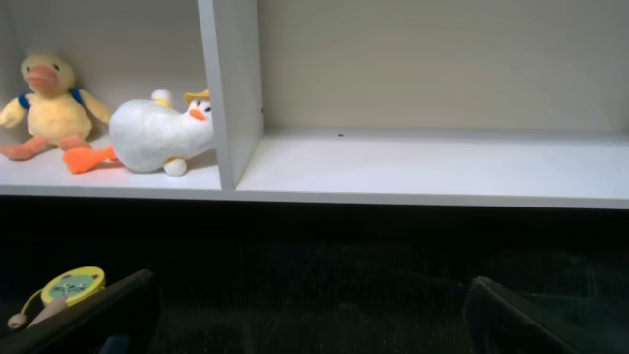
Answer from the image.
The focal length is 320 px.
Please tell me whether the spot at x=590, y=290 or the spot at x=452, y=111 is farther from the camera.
spot at x=452, y=111
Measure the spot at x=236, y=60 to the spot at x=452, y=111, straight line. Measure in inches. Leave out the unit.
12
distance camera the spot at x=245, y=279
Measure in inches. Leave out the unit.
13
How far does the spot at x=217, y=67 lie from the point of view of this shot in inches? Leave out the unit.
11
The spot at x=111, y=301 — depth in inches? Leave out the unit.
3
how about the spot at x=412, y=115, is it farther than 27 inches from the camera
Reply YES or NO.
NO.
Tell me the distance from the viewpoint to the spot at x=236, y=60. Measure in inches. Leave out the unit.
13
